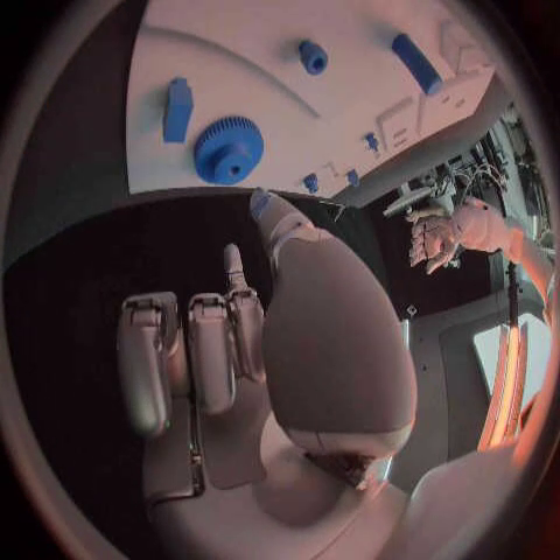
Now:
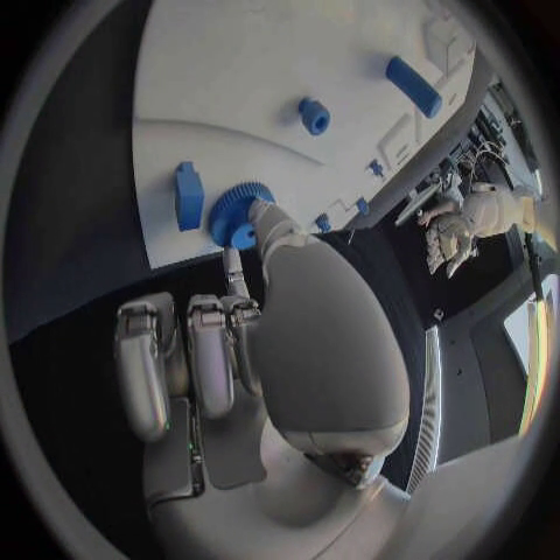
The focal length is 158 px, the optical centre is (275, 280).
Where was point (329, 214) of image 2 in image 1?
[318, 175]
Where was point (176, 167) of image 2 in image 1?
[171, 80]
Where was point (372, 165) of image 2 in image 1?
[368, 137]
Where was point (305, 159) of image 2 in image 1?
[300, 106]
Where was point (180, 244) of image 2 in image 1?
[162, 168]
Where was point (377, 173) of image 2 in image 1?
[372, 146]
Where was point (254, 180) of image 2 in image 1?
[246, 115]
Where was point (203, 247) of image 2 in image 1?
[185, 178]
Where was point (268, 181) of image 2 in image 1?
[260, 121]
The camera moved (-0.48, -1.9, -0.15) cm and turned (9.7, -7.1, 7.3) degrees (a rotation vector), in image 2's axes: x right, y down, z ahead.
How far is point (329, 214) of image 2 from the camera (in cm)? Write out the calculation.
In image 1: (318, 175)
Lens distortion: too large to triangulate
Depth ≈ 24.7 cm
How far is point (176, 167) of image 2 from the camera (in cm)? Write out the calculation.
In image 1: (171, 80)
Lens distortion: too large to triangulate
Depth ≈ 7.1 cm
